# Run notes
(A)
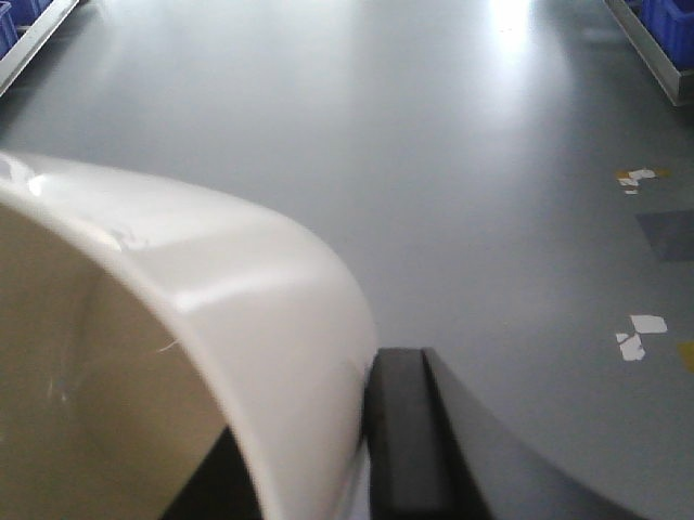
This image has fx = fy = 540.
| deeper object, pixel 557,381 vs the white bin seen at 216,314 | pixel 557,381 |
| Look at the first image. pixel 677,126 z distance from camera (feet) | 5.4 |
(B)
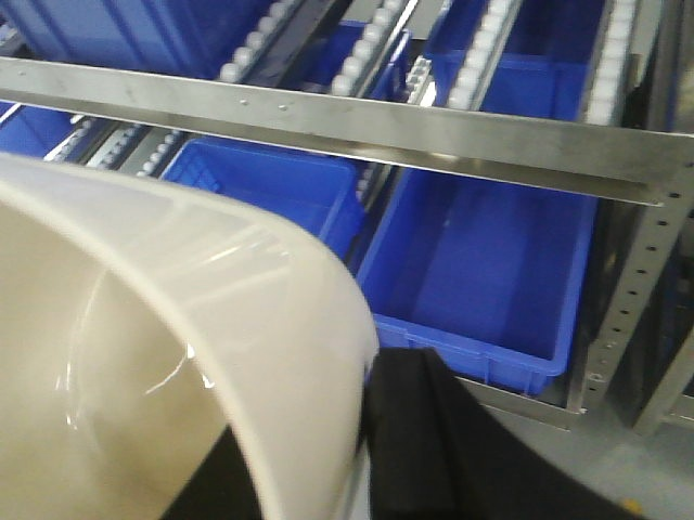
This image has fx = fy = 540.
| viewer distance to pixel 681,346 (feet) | 2.7 |
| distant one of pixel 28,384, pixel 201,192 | pixel 28,384 |
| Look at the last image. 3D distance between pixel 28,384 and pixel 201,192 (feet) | 0.4 |
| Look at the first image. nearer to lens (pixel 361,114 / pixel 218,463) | pixel 218,463 |
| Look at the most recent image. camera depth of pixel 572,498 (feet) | 0.2 |
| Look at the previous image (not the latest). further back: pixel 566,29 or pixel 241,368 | pixel 566,29 |
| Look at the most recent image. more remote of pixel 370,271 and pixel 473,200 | pixel 473,200 |
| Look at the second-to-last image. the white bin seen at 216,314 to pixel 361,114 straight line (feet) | 6.3 |
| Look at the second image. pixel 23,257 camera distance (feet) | 0.5 |
